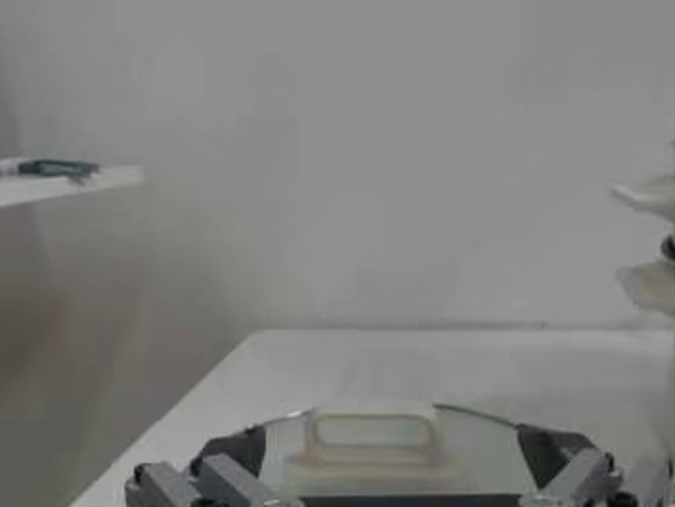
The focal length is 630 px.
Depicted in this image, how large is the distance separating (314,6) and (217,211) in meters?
0.261

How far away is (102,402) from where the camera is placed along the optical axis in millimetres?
859

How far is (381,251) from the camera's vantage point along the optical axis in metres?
0.745

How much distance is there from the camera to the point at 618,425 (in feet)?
1.577

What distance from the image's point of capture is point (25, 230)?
83.3 centimetres

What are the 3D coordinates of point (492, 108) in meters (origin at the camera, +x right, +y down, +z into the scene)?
(0.170, -0.158, 0.690)

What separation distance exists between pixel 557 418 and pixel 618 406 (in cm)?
5.8

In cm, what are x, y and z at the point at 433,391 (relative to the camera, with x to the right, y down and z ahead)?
(8.8, 12.7, 57.0)

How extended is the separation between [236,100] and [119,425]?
1.527 ft

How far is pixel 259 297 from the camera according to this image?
0.786 metres

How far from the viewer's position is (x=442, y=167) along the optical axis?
71.3 cm

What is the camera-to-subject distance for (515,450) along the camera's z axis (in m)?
0.446

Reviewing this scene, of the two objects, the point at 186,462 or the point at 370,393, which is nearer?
the point at 186,462

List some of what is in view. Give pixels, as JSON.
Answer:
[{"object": "cover", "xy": [375, 444]}]

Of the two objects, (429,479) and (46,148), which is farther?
(46,148)

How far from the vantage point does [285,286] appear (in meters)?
0.776

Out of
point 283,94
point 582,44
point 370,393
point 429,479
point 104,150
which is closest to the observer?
point 429,479

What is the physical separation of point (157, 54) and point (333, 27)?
0.695ft
